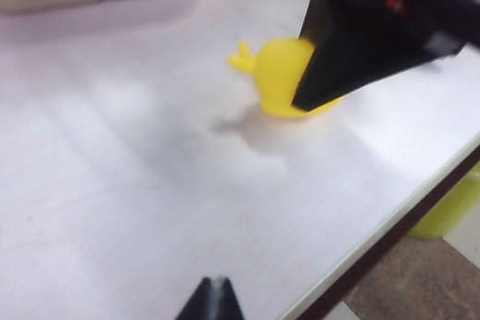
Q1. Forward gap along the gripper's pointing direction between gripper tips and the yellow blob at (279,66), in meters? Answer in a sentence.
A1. Looking down the gripper's axis, the fingertips are behind the yellow blob at (279,66) by 0.137 meters.

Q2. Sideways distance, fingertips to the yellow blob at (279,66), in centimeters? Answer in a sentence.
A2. Compared with the fingertips, the yellow blob at (279,66) sits off to the side by 1.8 centimeters right.

